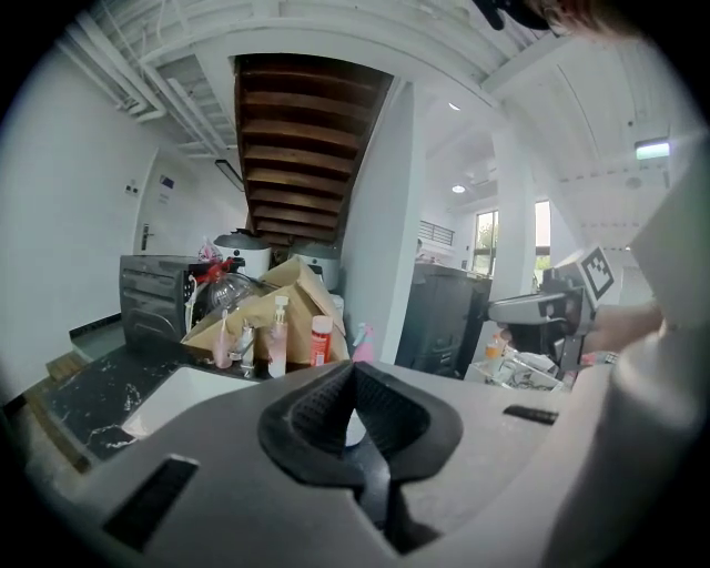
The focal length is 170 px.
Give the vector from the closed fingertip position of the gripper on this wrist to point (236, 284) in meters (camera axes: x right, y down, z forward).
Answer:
(-0.573, -0.030, 0.606)

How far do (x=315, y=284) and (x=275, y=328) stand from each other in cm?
27.1

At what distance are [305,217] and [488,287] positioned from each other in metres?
2.287

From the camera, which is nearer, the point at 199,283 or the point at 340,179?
the point at 199,283

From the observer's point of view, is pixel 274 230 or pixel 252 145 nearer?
pixel 252 145

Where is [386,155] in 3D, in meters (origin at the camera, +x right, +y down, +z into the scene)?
(0.280, -1.038, 1.193)

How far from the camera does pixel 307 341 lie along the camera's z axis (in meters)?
0.550

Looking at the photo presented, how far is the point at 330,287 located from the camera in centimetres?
159.9

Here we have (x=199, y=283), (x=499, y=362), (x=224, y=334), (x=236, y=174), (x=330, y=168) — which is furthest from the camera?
(x=236, y=174)

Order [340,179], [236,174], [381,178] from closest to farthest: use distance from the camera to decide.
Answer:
[381,178] → [340,179] → [236,174]

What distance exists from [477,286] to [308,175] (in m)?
2.045

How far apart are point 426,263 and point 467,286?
398 millimetres

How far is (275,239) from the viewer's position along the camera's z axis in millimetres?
2444

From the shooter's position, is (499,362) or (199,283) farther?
(499,362)

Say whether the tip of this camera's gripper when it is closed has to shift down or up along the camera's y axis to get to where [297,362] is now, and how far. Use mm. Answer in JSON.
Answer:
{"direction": "down", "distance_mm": 254}

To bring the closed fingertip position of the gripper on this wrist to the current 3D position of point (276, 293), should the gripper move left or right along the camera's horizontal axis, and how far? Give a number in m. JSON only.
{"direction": "left", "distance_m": 0.243}

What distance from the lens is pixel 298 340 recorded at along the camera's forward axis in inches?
21.41

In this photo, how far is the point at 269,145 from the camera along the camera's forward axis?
135.4 centimetres

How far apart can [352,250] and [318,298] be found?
154.4cm

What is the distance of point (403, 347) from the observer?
1.034 m

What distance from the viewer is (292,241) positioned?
2422mm

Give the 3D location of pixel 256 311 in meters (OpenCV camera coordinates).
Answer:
(-0.310, 0.101, 0.490)

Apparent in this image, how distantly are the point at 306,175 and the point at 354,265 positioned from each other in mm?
1190

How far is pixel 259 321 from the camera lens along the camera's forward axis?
1.590 feet

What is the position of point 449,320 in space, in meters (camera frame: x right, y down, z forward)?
(0.659, 0.275, 1.029)

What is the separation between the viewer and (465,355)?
120.8 cm

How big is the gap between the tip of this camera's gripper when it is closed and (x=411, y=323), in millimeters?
1022
